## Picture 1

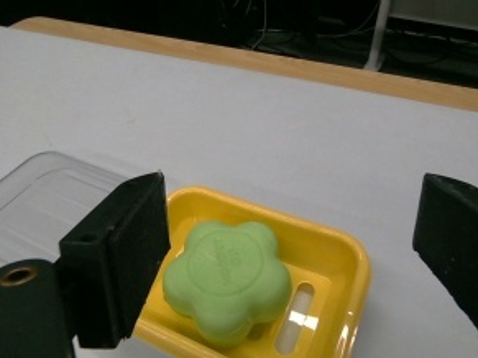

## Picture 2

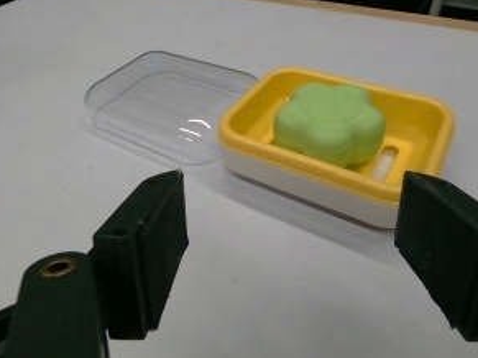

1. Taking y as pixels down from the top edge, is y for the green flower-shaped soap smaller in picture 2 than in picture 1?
yes
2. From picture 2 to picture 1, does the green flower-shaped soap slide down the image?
yes
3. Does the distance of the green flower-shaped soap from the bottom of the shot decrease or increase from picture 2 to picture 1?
decrease
